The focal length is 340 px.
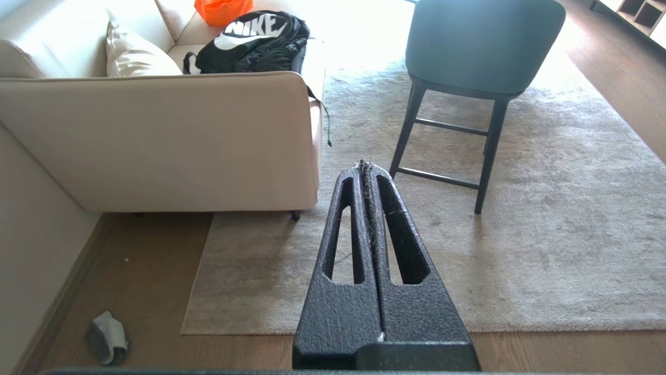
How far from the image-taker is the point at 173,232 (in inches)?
52.22

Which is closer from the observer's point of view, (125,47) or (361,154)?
(125,47)

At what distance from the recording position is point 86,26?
1029mm

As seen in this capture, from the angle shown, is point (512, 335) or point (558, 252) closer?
point (512, 335)

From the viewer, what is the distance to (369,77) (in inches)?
78.25

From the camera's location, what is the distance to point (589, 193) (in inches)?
54.61

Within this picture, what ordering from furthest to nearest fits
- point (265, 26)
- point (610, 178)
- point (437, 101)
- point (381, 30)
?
point (381, 30)
point (437, 101)
point (610, 178)
point (265, 26)

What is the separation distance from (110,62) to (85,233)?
0.617 meters

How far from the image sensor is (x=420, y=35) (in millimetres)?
947

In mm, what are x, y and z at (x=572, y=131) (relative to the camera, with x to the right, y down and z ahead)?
(1167, -273, 1642)

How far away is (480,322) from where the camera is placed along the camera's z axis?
3.486 ft

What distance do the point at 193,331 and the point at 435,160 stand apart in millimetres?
1177

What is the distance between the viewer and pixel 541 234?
1.267 metres

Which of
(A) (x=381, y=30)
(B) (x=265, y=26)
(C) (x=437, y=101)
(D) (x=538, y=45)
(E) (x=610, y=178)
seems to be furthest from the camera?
(A) (x=381, y=30)

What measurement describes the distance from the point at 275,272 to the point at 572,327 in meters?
0.975

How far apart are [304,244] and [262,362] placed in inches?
16.40

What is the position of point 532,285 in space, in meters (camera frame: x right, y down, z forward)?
(0.675, 0.333, 1.138)

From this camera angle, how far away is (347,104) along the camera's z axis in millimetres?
1825

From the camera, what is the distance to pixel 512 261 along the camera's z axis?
1.198 metres

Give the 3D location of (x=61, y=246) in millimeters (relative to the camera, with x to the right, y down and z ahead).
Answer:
(-899, 194, 1121)

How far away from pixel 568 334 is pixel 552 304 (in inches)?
3.72

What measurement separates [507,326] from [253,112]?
3.277ft

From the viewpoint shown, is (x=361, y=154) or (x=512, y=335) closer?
(x=512, y=335)
